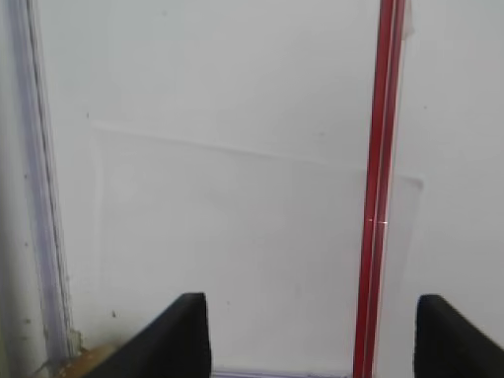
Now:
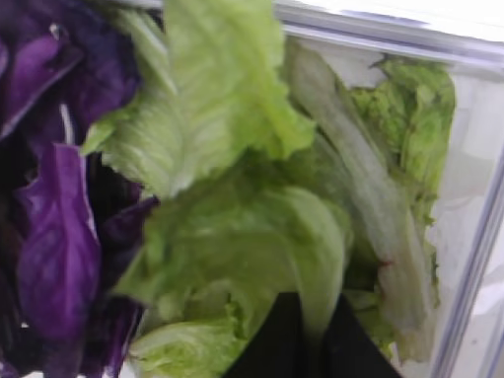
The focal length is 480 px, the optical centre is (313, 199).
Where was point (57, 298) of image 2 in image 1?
out of view
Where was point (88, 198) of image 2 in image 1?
out of view
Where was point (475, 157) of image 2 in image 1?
out of view
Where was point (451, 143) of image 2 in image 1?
out of view
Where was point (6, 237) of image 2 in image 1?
out of view
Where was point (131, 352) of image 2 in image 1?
out of view
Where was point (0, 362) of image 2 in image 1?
out of view
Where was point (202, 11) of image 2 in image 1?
out of view
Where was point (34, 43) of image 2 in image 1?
out of view
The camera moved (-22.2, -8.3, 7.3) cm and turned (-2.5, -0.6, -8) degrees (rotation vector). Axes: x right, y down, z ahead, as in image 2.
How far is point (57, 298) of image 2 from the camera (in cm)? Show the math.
In image 1: out of view, so can't triangulate
Depth ≈ 14.2 cm
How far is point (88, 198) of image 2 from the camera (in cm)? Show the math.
In image 1: out of view, so can't triangulate
Depth ≈ 13.5 cm
